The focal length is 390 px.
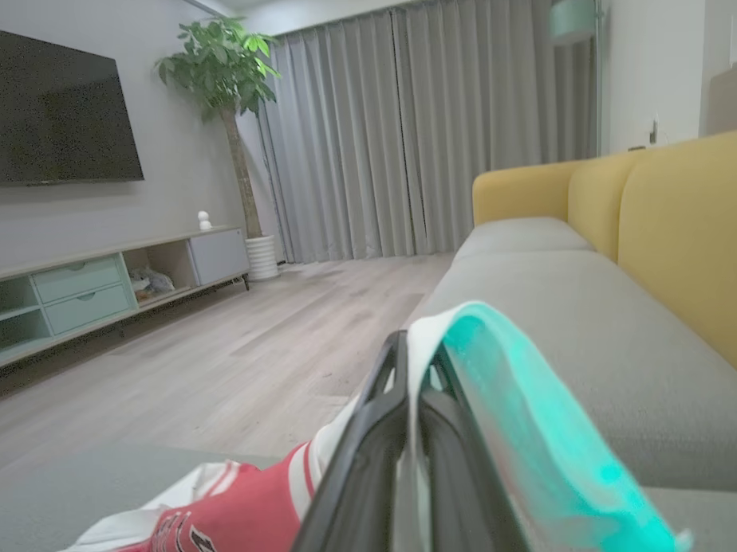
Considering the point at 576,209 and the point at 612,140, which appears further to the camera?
the point at 612,140

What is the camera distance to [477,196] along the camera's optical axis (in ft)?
8.78

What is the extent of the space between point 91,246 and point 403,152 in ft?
7.84

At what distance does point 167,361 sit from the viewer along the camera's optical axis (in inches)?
73.34

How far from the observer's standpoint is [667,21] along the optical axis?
1548 mm

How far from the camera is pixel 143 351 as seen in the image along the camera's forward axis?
6.765 ft

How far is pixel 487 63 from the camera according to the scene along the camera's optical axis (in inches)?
124.99

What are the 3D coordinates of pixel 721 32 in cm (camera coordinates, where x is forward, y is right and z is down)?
(121.4, 116.2, -81.6)

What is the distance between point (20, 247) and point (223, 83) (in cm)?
177.7

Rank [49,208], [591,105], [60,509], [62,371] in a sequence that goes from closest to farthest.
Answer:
[60,509]
[62,371]
[49,208]
[591,105]

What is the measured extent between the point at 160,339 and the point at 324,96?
8.252 feet

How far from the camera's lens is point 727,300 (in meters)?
0.57

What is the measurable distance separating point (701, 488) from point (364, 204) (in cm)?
353.5

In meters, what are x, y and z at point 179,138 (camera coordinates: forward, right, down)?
(3.063, -1.353, -0.979)

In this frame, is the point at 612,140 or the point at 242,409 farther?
the point at 612,140

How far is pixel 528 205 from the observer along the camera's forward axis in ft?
8.14

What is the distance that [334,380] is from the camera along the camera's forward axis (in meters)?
1.41
